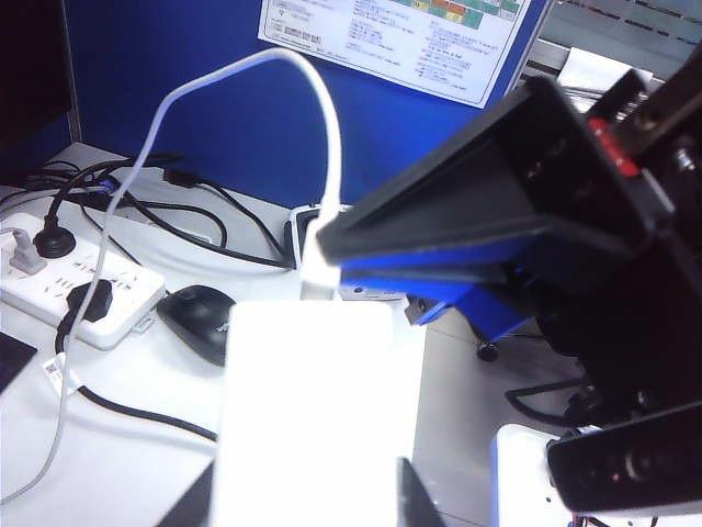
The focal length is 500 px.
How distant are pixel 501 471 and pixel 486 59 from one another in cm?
47.6

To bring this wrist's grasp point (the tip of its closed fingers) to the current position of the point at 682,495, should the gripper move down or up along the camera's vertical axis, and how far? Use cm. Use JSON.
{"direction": "down", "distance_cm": 2.3}

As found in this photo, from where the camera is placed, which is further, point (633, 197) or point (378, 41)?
point (378, 41)

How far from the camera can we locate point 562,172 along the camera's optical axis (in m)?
0.150

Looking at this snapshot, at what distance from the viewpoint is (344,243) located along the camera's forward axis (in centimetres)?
12.4

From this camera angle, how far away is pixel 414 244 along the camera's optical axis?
13.1cm

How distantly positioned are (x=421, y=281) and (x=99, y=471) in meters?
0.376

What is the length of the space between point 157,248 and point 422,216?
20.45 inches

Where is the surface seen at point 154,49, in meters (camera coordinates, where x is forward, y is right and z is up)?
(0.690, -0.284, 0.296)

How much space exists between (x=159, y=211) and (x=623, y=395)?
67.6 centimetres

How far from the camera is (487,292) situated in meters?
0.164

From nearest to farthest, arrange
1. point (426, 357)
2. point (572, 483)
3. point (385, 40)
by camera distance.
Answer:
point (572, 483) → point (385, 40) → point (426, 357)

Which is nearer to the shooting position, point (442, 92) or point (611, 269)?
point (611, 269)

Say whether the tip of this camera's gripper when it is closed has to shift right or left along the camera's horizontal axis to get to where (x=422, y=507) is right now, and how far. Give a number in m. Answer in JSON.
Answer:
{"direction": "right", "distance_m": 0.020}

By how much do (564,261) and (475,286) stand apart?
0.028 meters

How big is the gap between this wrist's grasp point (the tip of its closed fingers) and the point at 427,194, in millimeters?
80

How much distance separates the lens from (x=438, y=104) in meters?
0.650

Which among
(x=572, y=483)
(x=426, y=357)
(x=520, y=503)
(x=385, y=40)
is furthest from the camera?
(x=426, y=357)

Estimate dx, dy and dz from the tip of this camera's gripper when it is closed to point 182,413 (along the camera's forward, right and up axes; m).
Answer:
(0.357, -0.151, -0.096)

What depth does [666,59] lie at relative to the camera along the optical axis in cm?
180.1

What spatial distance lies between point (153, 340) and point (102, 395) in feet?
0.232

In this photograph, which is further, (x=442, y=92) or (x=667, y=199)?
(x=442, y=92)

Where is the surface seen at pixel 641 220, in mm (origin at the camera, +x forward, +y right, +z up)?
(134, 75, 12)

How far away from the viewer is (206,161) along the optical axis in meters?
0.779

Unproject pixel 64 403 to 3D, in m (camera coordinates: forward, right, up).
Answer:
(0.421, -0.249, -0.117)

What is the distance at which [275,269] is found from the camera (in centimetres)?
61.4

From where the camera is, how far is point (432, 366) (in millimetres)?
1675
